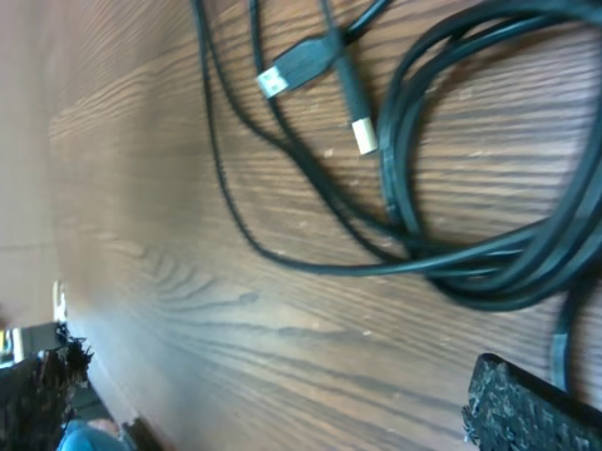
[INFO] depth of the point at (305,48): 6.7 inches
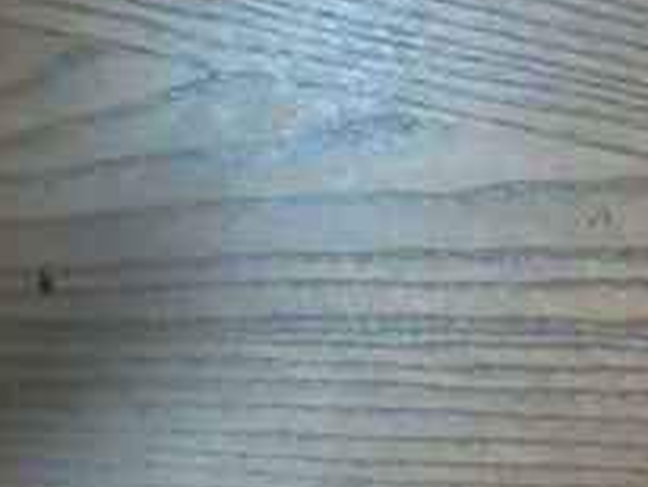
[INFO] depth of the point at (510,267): 11.3 inches
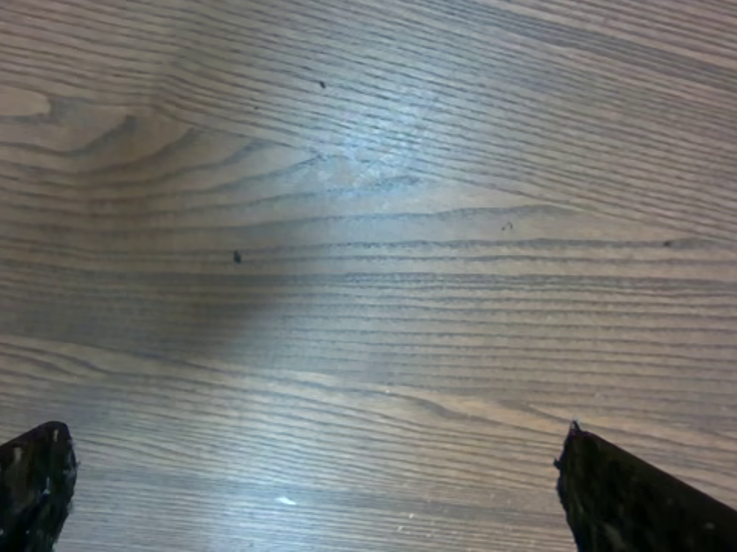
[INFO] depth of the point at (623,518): 3.2 inches
